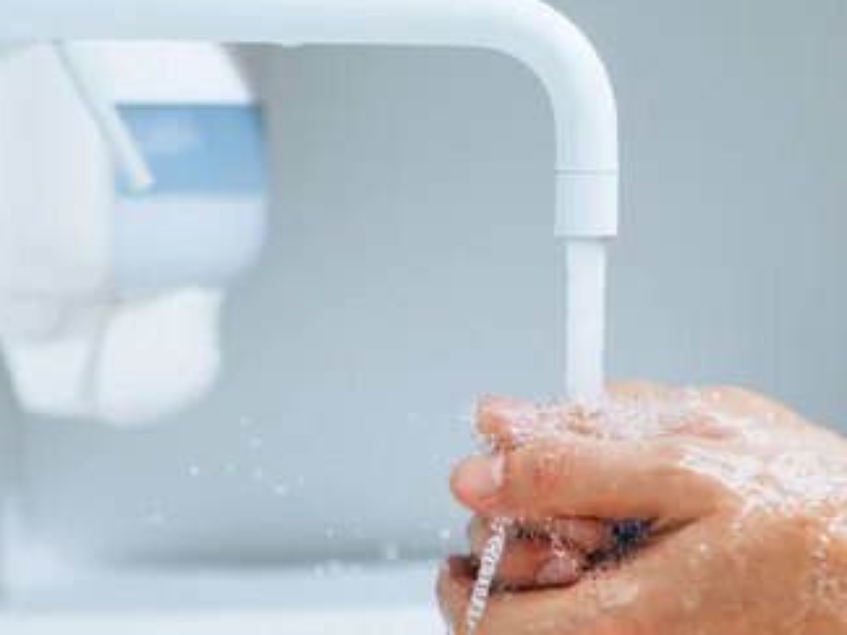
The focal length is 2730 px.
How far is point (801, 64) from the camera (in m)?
1.195
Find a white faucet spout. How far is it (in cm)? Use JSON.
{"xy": [294, 27], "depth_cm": 86.0}
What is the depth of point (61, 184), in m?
1.161
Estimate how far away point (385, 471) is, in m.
1.212
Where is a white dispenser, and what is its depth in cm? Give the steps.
Position in the image: (92, 233)
Edges: (90, 48), (111, 424)
Apparent span = sqrt((111 - 90)^2 + (424 - 48)^2) = 377 px
Actual span ≈ 16.1 cm
Depth = focal length * actual span / apparent span = 2730 * 16.1 / 377 = 116.6 cm
